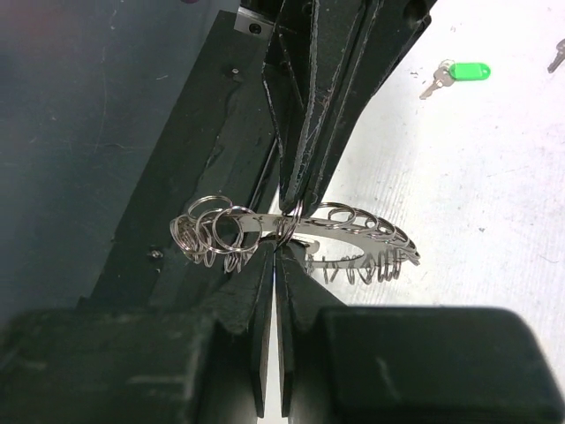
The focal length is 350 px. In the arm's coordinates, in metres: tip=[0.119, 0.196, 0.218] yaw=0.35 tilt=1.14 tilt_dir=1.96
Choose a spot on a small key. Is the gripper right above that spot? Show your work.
Small key: at (442, 79)
Spot straight below the gripper: (293, 285)
Offset right in the image ~ 0.180 m
Offset up in the image ~ 0.241 m
Image right, in the arm's axes = (cos(yaw), sin(yaw)) = (cos(0.35), sin(0.35)) = (0.939, 0.343)
Image up, in the arm's axes = (-sin(yaw), cos(yaw)) = (-0.343, 0.939)
Move = offset right * image right + offset up * image up = 0.180 * (0.939, 0.343) + 0.241 * (-0.343, 0.939) = (0.086, 0.288) m
Goal = tip + move = (0.119, 0.196) + (0.086, 0.288) = (0.205, 0.484) m
Length of the move = sqrt(0.086**2 + 0.288**2) = 0.301 m
Lined up (within 0.02 m)? 0.301 >= 0.02, so no
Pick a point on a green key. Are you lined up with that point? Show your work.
Green key: at (475, 71)
Spot straight below the gripper: (293, 285)
Offset right in the image ~ 0.217 m
Offset up in the image ~ 0.248 m
Image right, in the arm's axes = (cos(yaw), sin(yaw)) = (cos(0.35), sin(0.35)) = (0.939, 0.343)
Image up, in the arm's axes = (-sin(yaw), cos(yaw)) = (-0.343, 0.939)
Move = offset right * image right + offset up * image up = 0.217 * (0.939, 0.343) + 0.248 * (-0.343, 0.939) = (0.119, 0.307) m
Goal = tip + move = (0.119, 0.196) + (0.119, 0.307) = (0.238, 0.503) m
Length of the move = sqrt(0.119**2 + 0.307**2) = 0.329 m
Lined up (within 0.02 m)? 0.329 >= 0.02, so no
